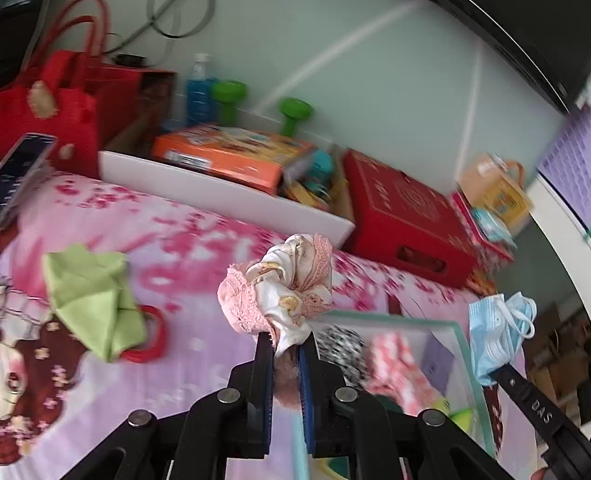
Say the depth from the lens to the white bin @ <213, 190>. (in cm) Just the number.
39.3

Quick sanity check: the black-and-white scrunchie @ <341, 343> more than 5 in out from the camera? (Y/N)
Y

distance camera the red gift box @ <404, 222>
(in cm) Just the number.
51.0

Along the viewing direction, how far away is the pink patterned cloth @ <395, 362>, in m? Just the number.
0.249

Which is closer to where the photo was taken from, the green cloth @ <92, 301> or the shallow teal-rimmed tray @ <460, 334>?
green cloth

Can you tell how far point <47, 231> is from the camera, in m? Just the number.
0.255

